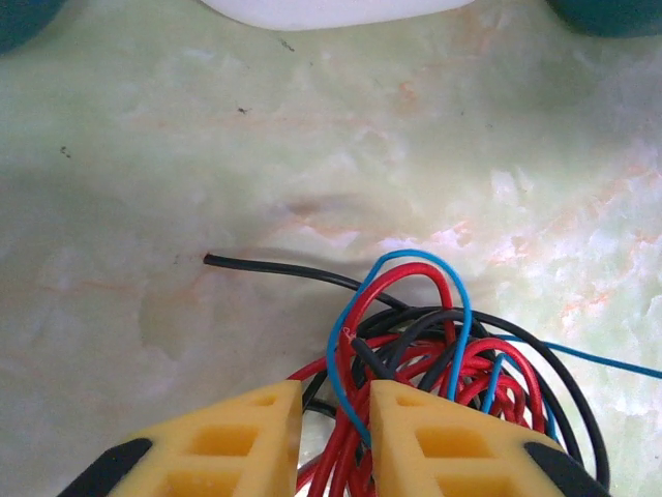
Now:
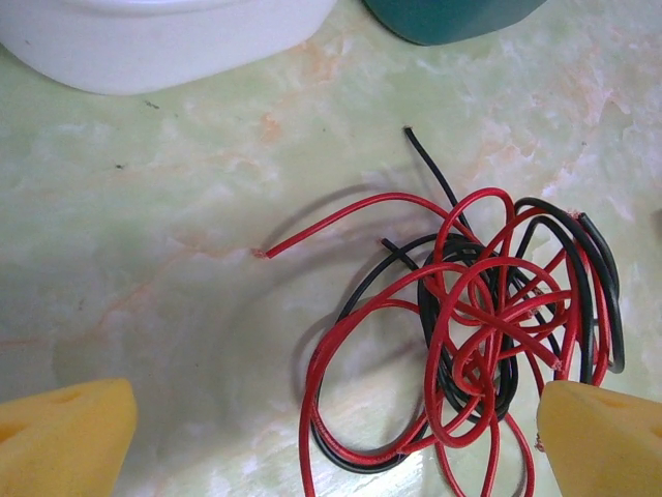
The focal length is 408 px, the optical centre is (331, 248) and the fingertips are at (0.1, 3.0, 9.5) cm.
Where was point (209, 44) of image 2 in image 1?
out of view
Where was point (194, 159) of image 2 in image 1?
[321, 119]
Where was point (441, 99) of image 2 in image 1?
[591, 103]
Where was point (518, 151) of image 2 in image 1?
[659, 180]
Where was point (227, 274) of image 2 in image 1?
[333, 257]
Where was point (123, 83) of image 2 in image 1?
[261, 13]
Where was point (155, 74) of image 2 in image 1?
[297, 11]
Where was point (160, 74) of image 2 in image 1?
[302, 12]
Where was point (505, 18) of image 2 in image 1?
out of view
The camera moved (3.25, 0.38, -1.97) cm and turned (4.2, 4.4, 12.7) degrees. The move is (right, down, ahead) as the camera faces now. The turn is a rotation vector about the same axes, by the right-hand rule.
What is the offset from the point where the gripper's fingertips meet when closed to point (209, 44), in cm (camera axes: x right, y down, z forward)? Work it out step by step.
Same point in image 1: out of view, so can't triangulate
Estimated depth ~ 14.0 cm
Right of the camera = (x - centre x) * depth / focal length = (209 - 331) * 14.0 / 408 = -4.2 cm
Down from the camera = (y - centre y) * depth / focal length = (44 - 248) * 14.0 / 408 = -7.0 cm
From the fingertips = (right, down, depth) - fingertips = (-4.2, -7.0, 14.0) - (0.1, 3.0, 9.5) = (-4.3, -10.0, 4.5) cm
Between the fingers? no
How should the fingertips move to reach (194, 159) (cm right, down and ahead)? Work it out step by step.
Same point in image 1: (321, 119)
Lens distortion: small
Corrected for the turn = (321, 119) rotated by (-4.2, -4.4, -12.7) degrees = (266, 159)
Disparity in x = 266 - 194 = 72 px
Pixels from centre = 266 - 331 = -65 px
Depth = (focal length * move right - pixels from centre * move ahead) / disparity = (408 * 3.25 - (-65) * (-1.97)) / 72 = (1326 - 128.05) / 72 = 1197.95 / 72 = 16.6 cm
Right of the camera = (x - centre x) * depth / focal length = (194 - 331) * 16.6 / 408 = -5.6 cm
Down from the camera = (y - centre y) * depth / focal length = (159 - 248) * 16.6 / 408 = -3.6 cm
From the fingertips = (right, down, depth) - fingertips = (-5.6, -3.6, 16.6) - (0.1, 3.0, 9.5) = (-5.7, -6.6, 7.1) cm
Between the fingers? no
